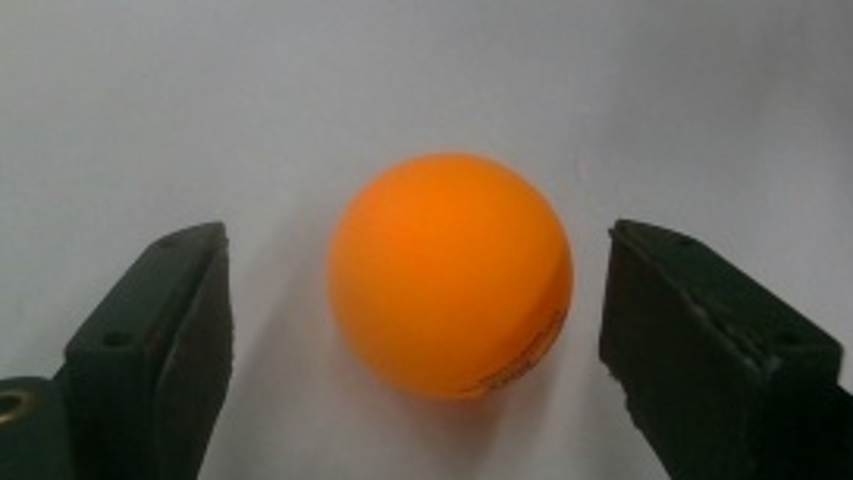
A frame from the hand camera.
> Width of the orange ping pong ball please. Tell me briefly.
Edge to edge, the orange ping pong ball spans 3.6 cm.
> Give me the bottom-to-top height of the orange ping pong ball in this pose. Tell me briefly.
The orange ping pong ball stands 4.0 cm high.
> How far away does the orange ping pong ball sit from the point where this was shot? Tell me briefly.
The camera is separated from the orange ping pong ball by 9.7 cm.
